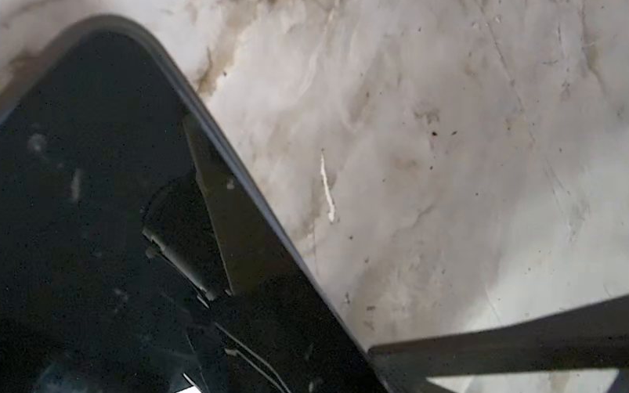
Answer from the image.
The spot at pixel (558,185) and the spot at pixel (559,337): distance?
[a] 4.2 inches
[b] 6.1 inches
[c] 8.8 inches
b
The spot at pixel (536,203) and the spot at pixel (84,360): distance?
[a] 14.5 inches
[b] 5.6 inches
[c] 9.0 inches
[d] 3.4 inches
c
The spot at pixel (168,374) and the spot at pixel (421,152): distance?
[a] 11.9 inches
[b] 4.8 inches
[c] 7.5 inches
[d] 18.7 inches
b
